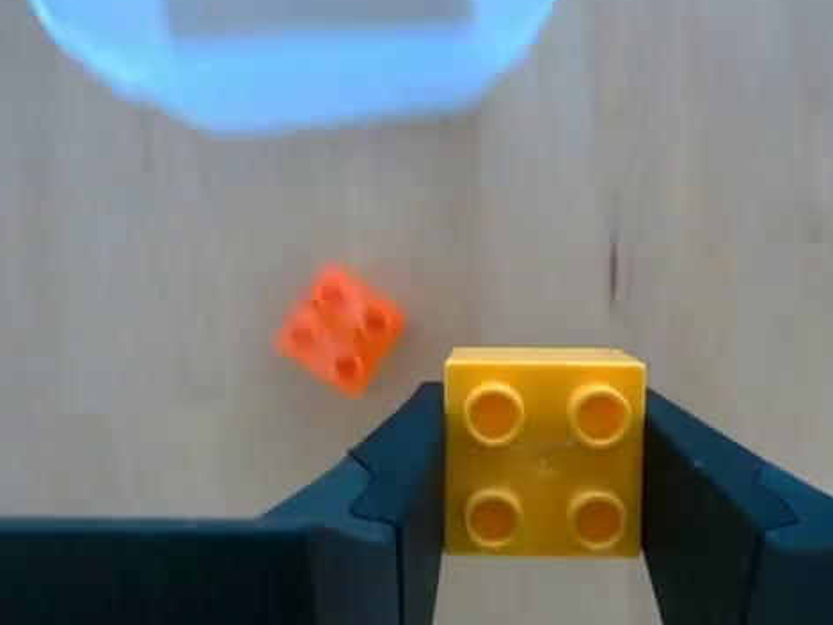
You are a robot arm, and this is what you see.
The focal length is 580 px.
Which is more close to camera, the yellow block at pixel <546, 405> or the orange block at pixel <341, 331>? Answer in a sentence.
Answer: In this photo, of the yellow block at pixel <546, 405> and the orange block at pixel <341, 331>, the one closer to the camera is the yellow block.
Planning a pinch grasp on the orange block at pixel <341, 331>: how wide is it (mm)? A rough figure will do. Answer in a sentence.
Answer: A gripper closing on the orange block at pixel <341, 331> needs an opening of about 32 mm.
